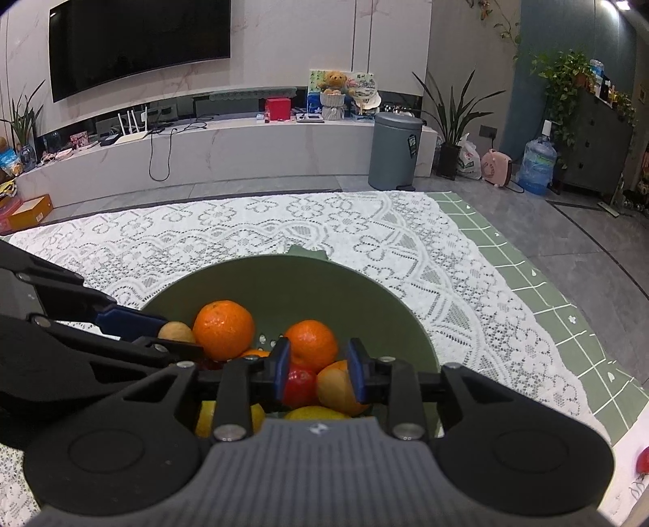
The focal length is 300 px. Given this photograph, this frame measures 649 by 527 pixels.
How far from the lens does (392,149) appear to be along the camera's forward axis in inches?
55.91

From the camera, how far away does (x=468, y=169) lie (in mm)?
1810

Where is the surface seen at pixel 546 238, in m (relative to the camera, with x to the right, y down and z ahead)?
(1.240, -0.188, 1.320)

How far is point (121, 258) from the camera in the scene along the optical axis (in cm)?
36.4

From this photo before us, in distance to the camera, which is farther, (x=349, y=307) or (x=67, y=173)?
(x=67, y=173)

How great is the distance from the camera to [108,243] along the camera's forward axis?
391mm

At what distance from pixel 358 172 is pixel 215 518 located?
1.805 metres

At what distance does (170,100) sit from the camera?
1.465 m

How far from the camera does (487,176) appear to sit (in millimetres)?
1843

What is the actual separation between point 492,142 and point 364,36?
127.4cm

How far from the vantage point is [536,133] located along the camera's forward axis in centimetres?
185.0

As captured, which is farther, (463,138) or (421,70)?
(463,138)

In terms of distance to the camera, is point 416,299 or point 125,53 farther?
point 125,53

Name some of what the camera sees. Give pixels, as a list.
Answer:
- red fruit [643, 460]

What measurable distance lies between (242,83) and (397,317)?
1800mm

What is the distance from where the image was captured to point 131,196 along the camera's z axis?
1489 mm

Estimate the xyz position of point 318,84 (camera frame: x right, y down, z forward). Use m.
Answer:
(-0.008, -1.111, 1.553)

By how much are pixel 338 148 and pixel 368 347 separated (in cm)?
157.2
